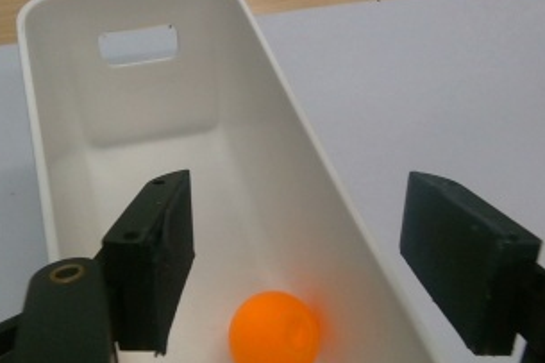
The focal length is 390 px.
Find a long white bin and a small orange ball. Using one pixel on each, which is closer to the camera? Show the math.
Long white bin: pixel (150, 97), depth ~ 23.4 cm
Small orange ball: pixel (274, 338), depth ~ 17.8 cm
Comparison: 17.8 < 23.4
Closer: small orange ball
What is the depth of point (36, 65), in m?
0.174
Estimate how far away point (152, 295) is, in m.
0.073
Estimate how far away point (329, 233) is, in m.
0.151
